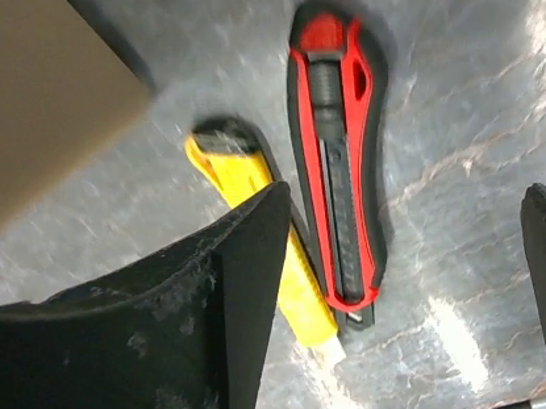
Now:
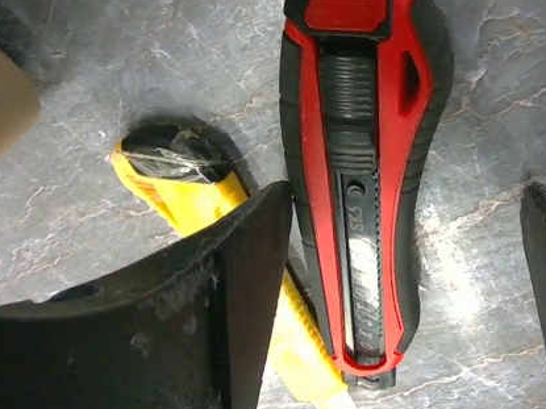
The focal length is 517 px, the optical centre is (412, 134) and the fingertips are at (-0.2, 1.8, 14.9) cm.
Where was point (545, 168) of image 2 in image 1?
[462, 145]
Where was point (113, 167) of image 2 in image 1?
[184, 149]
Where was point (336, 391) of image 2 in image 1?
[329, 334]
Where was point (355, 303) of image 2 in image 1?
[341, 250]
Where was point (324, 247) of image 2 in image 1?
[317, 204]
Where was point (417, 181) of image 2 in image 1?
[373, 148]
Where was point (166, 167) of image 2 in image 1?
[220, 146]
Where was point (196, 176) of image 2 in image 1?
[238, 153]
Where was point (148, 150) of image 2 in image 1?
[209, 133]
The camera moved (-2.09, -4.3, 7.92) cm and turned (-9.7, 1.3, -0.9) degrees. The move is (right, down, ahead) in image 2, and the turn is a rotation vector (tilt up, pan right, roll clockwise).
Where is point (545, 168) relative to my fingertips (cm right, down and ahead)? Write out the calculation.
Match in image 1: (462, 145)
Lens distortion: small
Without the rotation = (462, 145) rotated by (9.7, -1.3, 0.9) degrees = (451, 58)
Parallax in y = 58 − 168 = -110 px
Pixels from centre = 58 − 134 = -76 px
Depth = (focal length × move down − pixels from centre × move ahead) ÷ parallax = (517 × (-4.3) − (-76) × 7.92) ÷ (-110) = (-2223.1 − (-601.92)) ÷ (-110) = -1621.18 ÷ (-110) = 14.7 cm
Right of the camera = (x − centre x) × depth ÷ focal length = (545 − 412) × 14.7 ÷ 517 = 3.8 cm
Down from the camera = (y − centre y) × depth ÷ focal length = (168 − 134) × 14.7 ÷ 517 = 1.0 cm
Offset = (right, down, depth) − fingertips = (3.8, 1.0, 14.7) − (-0.2, 1.8, 14.9) = (4.0, -0.8, -0.2) cm
Between the fingers? maybe
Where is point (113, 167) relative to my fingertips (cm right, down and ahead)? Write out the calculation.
Match in image 1: (184, 149)
Lens distortion: small
Without the rotation = (184, 149) rotated by (9.7, -1.3, 0.9) degrees = (168, 57)
Parallax in y = 57 − 167 = -110 px
Pixels from centre = 57 − 134 = -77 px
Depth = (focal length × move down − pixels from centre × move ahead) ÷ parallax = (517 × (-4.3) − (-77) × 7.92) ÷ (-110) = (-2223.1 − (-609.84)) ÷ (-110) = -1613.26 ÷ (-110) = 14.7 cm
Right of the camera = (x − centre x) × depth ÷ focal length = (113 − 412) × 14.7 ÷ 517 = -8.5 cm
Down from the camera = (y − centre y) × depth ÷ focal length = (167 − 134) × 14.7 ÷ 517 = 0.9 cm
Offset = (right, down, depth) − fingertips = (-8.5, 0.9, 14.7) − (-0.2, 1.8, 14.9) = (-8.3, -0.9, -0.2) cm
Between the fingers? no
